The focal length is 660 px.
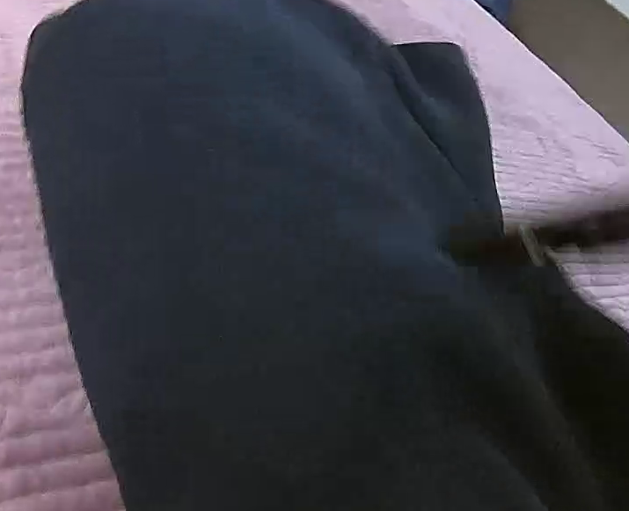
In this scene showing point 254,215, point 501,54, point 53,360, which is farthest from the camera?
point 501,54

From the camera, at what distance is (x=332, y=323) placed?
0.166 meters

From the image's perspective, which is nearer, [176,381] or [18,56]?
[176,381]

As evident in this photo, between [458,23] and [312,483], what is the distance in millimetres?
834

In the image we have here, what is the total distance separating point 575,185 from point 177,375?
20.10 inches

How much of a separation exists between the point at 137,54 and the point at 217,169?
6.1 cm

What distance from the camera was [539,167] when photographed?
558mm

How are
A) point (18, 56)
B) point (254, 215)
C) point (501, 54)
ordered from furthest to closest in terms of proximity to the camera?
point (501, 54) > point (18, 56) > point (254, 215)

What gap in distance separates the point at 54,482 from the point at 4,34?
30.2 cm

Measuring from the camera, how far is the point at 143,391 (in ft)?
0.510

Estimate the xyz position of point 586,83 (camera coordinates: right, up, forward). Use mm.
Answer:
(843, 582, 1940)

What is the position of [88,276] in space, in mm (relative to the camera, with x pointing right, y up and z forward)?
(-65, -4, 180)

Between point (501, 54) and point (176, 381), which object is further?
point (501, 54)

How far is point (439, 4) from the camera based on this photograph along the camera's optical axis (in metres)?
0.890

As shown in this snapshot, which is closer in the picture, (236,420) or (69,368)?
(236,420)

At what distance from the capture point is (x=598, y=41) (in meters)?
1.901

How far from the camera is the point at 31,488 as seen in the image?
0.183 metres

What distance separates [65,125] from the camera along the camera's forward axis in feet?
0.697

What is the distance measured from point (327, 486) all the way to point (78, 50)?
17.9cm

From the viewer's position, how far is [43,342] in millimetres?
225

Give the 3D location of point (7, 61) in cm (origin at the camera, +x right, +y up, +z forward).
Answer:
(-18.2, 12.0, 34.7)

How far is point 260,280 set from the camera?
0.558 feet
